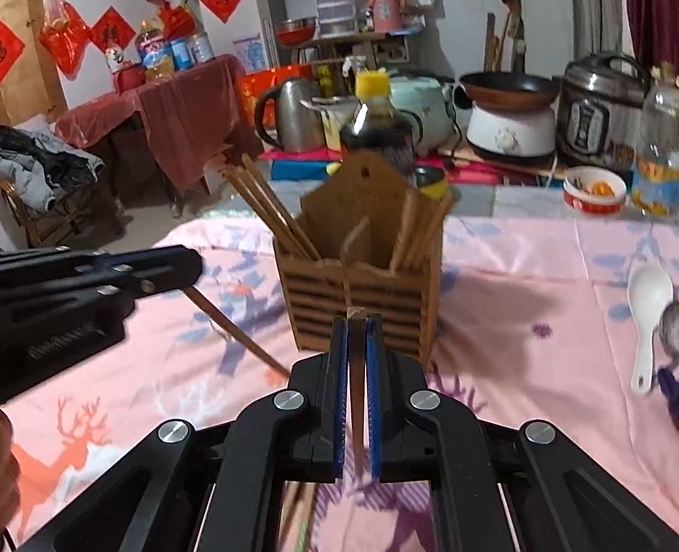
The point at (x=622, y=235) to the point at (x=187, y=184), how far in centimeters? Round it. Return JSON. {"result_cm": 191}
Depth reading at the point at (x=205, y=56) in centimeters? Round it. Return JSON. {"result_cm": 175}
Straight-line distance, the point at (x=150, y=81) to the point at (x=110, y=51) in centimeters? Round it. Return JSON. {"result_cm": 37}
Compare the depth of the point at (x=187, y=184) and the point at (x=623, y=448); which is closer to the camera? Return JSON. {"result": "point at (x=623, y=448)"}
From the camera's point of view, which is nearer: the point at (x=622, y=235) or the point at (x=150, y=81)? Return JSON. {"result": "point at (x=622, y=235)"}
Let me check the distance from the point at (x=205, y=56) to the point at (x=458, y=277). (in centimeters) Round it. Return JSON. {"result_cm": 202}
